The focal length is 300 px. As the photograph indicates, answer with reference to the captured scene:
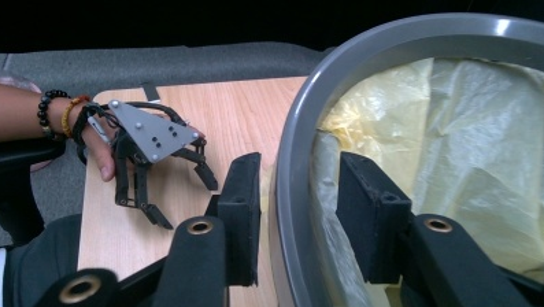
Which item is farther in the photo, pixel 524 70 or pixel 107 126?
pixel 107 126

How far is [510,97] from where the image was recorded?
19.2 cm

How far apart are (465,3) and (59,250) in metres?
1.631

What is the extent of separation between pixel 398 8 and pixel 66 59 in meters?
1.643

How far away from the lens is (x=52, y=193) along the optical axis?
1.086m

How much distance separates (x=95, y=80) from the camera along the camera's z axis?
1385 millimetres

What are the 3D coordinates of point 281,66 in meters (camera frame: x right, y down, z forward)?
(0.052, -0.470, 1.608)

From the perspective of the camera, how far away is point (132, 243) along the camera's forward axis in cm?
36.4

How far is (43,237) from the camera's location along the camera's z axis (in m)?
0.433

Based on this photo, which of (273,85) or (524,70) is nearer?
(524,70)

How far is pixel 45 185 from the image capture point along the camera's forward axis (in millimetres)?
1099

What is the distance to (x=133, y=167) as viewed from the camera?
14.01 inches

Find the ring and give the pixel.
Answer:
(292, 167)

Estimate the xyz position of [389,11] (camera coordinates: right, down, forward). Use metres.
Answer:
(0.585, -0.704, 1.467)

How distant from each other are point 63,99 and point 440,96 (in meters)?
0.425

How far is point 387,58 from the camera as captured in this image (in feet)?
0.553

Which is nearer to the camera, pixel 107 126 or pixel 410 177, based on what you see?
pixel 410 177

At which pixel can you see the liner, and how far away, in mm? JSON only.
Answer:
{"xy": [463, 147], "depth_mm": 182}

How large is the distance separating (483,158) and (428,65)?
0.215 ft
